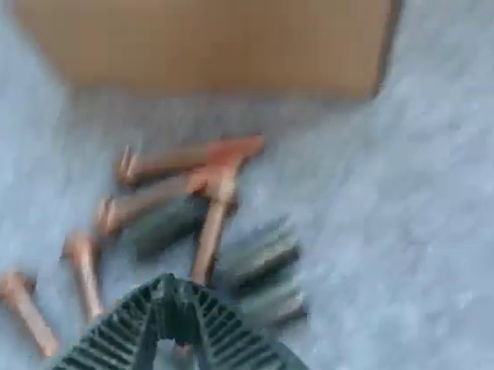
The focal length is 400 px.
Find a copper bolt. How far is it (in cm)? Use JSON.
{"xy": [14, 288], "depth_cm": 18.8}
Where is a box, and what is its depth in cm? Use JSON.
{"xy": [147, 46], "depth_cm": 19.7}
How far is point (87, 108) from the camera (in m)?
0.243
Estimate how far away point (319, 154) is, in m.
0.190
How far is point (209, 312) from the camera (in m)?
0.110
